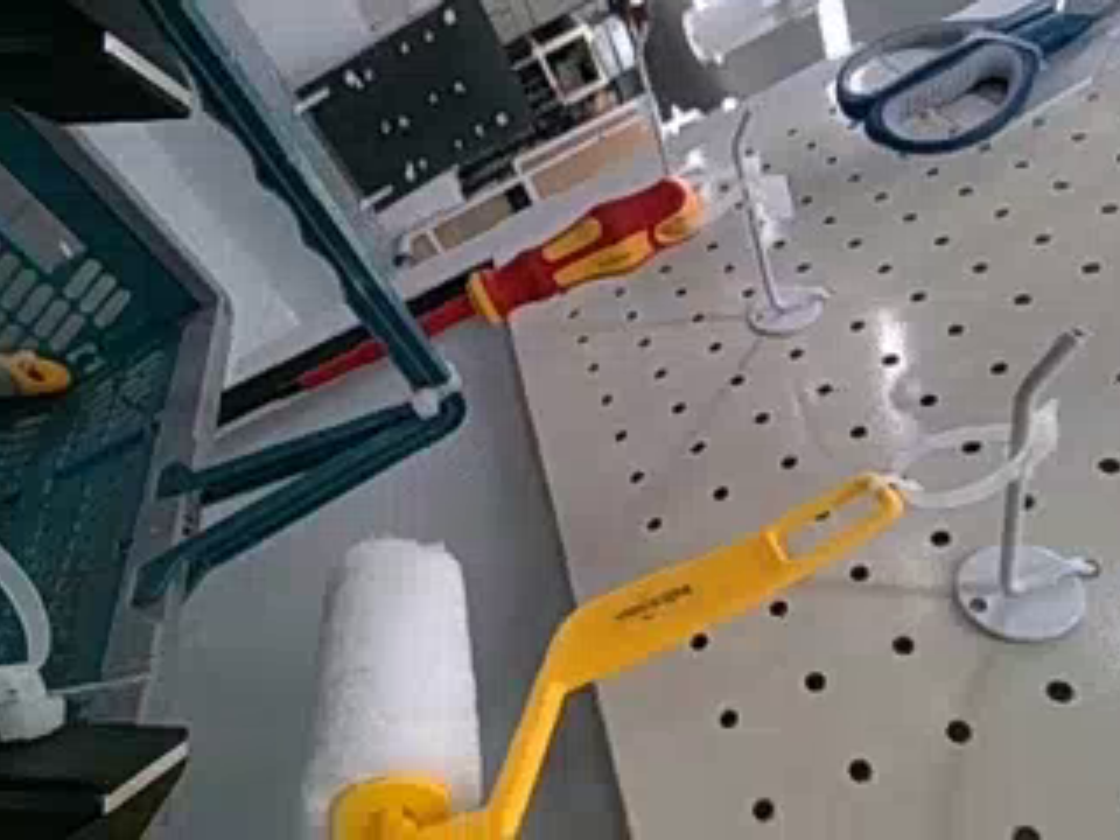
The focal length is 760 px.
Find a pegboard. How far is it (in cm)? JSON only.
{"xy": [418, 106], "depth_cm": 423.6}
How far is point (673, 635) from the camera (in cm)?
18.3
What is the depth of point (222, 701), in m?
0.379
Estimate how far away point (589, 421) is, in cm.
36.5
